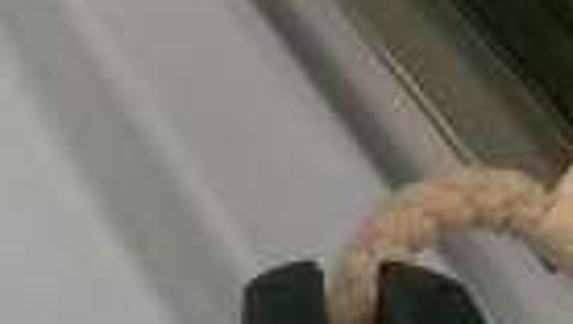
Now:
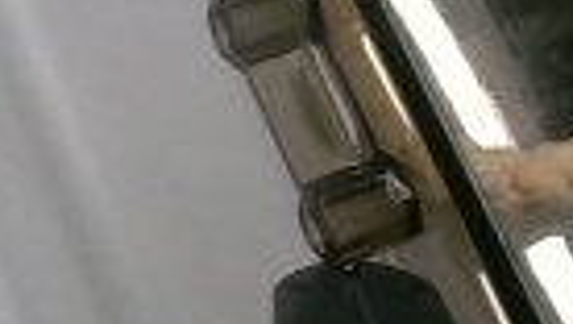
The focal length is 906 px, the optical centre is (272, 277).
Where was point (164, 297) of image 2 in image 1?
[146, 77]
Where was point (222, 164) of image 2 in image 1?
[177, 3]
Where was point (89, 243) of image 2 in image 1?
[91, 50]
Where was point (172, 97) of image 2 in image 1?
out of view
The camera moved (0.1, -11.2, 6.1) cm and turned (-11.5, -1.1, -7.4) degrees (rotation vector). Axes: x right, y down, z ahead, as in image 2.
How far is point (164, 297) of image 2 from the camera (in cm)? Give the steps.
Match in image 1: (146, 77)
Lens distortion: small
Without the rotation = (146, 77) rotated by (11.5, 1.1, 7.4) degrees = (196, -139)
Shift in y = -139 − 297 = -436 px
Pixels from centre = -139 − 277 = -416 px
Depth = (focal length × move down − pixels from centre × move ahead) / shift = (906 × (-11.2) − (-416) × 6.1) / (-436) = (-10147.2 − (-2537.6)) / (-436) = -7609.6 / (-436) = 17.5 cm
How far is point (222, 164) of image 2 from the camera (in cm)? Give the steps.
Match in image 1: (177, 3)
Lens distortion: small
Without the rotation = (177, 3) rotated by (11.5, 1.1, 7.4) degrees = (239, -220)
Shift in y = -220 − 164 = -384 px
Pixels from centre = -220 − 277 = -497 px
Depth = (focal length × move down − pixels from centre × move ahead) / shift = (906 × (-11.2) − (-497) × 6.1) / (-384) = (-10147.2 − (-3031.7)) / (-384) = -7115.5 / (-384) = 18.5 cm
